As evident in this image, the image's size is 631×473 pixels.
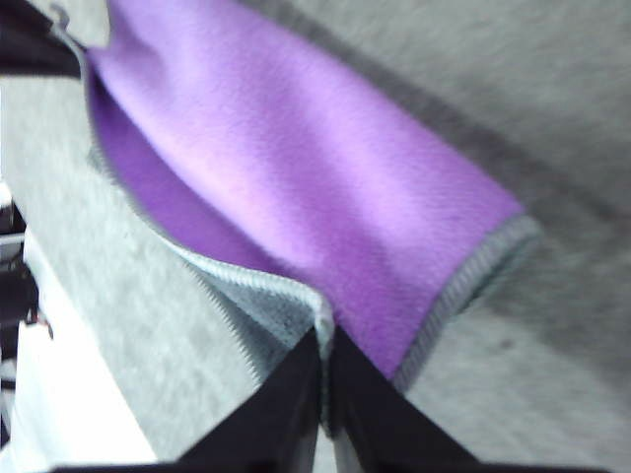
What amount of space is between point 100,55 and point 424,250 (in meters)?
0.200

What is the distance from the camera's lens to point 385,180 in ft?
0.453

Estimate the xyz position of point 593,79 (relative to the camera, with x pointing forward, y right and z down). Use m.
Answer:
(0.107, 0.064, -0.037)

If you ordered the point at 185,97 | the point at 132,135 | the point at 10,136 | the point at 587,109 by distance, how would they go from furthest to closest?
1. the point at 10,136
2. the point at 132,135
3. the point at 185,97
4. the point at 587,109

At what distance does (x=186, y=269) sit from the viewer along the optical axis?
251mm

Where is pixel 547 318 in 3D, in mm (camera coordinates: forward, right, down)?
(122, 61, 23)

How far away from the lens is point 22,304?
0.466 m

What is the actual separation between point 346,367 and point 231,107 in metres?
0.117

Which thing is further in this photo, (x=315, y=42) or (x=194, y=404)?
(x=194, y=404)

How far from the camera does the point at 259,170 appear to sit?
165 millimetres

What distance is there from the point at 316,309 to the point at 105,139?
159 mm

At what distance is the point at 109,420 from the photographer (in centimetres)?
37.3

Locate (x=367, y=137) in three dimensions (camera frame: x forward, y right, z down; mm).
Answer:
(143, 14, -31)

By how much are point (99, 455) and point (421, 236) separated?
412 mm

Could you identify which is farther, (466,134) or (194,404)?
(194,404)

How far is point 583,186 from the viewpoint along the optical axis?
0.367 feet

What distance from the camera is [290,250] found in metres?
0.155

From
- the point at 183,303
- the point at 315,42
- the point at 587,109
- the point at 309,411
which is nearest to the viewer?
the point at 309,411

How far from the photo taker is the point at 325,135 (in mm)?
152

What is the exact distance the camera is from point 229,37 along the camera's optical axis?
0.177m

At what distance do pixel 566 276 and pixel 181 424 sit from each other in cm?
24.9

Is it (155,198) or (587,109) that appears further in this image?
(155,198)

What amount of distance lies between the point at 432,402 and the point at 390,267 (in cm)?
5.2
